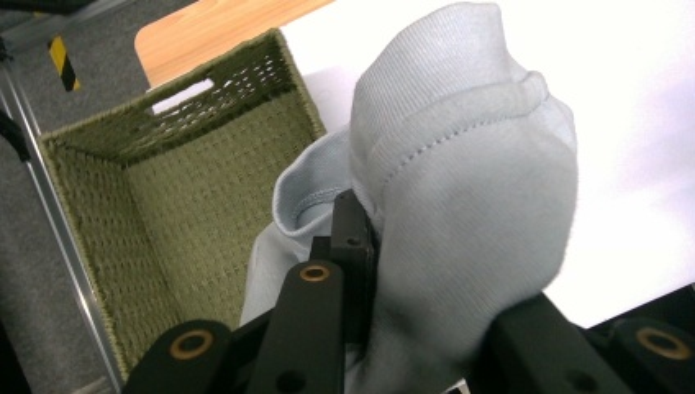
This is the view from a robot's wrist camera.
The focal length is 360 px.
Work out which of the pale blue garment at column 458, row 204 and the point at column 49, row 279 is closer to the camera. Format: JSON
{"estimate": "pale blue garment at column 458, row 204"}

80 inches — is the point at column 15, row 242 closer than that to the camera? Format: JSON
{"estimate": true}

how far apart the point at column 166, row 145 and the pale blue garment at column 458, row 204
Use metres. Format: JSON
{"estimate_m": 0.455}

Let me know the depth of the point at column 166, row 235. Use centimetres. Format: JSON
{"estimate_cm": 44.0}

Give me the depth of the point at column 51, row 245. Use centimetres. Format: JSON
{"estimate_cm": 111.2}

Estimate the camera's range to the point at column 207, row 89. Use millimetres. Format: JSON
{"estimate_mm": 390}

